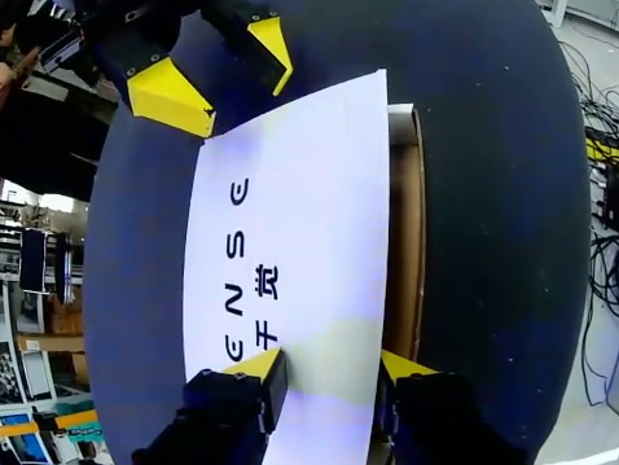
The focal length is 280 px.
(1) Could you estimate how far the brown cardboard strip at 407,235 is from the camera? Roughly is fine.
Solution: ~14cm.
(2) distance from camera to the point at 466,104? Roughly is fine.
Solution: ~14cm.
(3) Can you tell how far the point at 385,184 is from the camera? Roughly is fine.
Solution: ~10cm.
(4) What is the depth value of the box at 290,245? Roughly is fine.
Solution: ~12cm.
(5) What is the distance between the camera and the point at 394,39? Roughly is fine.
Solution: ~17cm.
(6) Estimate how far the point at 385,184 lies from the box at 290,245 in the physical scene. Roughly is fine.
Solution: ~5cm.
